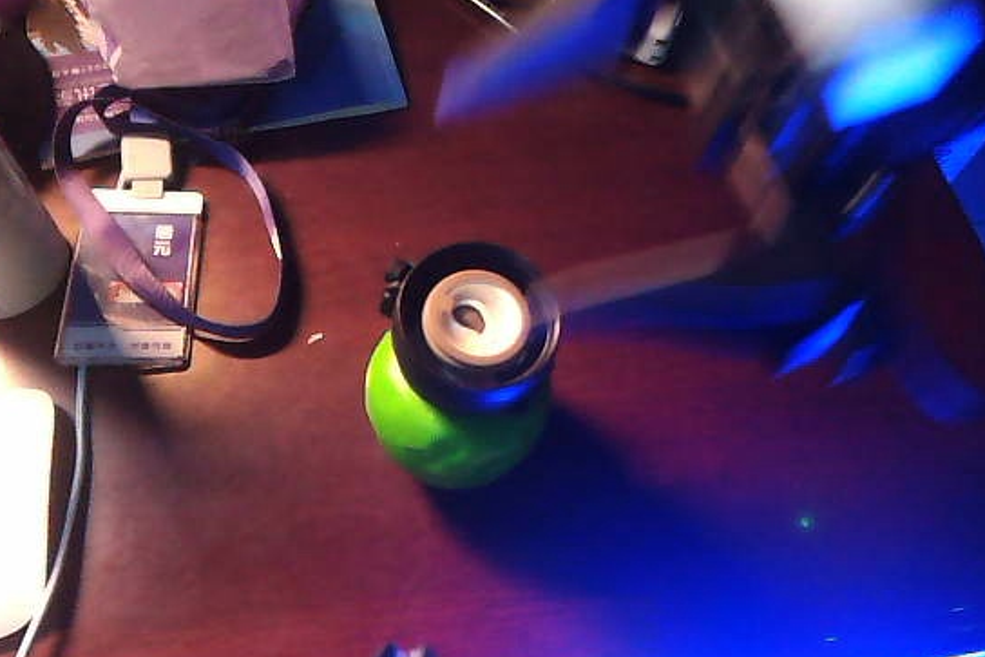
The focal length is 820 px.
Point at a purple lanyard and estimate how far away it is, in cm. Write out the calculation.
Location: (114, 104)
Endpoints: (115, 270), (236, 150)
Size in the image = √((236 − 115)² + (270 − 150)²) = 170 px
Physical size ≈ 9.5 cm
Distance from the camera = focal length × physical size / size in the image = 820 × 9.5 / 170 = 45.8 cm
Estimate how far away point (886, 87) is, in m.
0.216
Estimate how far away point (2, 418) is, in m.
0.379
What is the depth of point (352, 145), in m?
0.486
